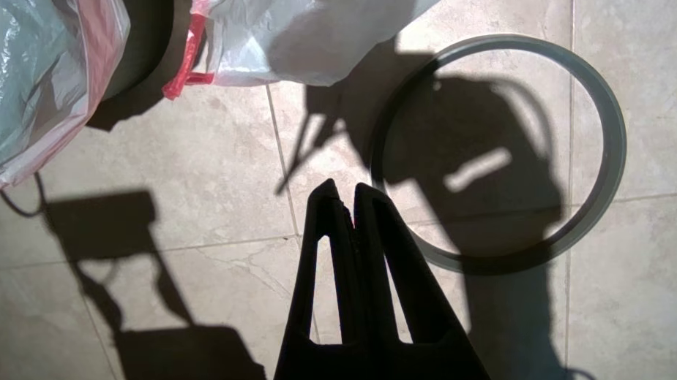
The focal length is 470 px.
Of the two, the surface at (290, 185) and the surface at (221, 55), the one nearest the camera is the surface at (221, 55).
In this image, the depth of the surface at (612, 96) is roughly 18 inches.
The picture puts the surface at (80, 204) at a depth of 22 inches.
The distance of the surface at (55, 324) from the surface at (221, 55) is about 20 inches.
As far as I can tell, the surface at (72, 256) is 23 inches from the camera.
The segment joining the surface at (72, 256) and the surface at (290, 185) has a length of 12 inches.
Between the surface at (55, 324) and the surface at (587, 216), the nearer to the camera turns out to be the surface at (587, 216).
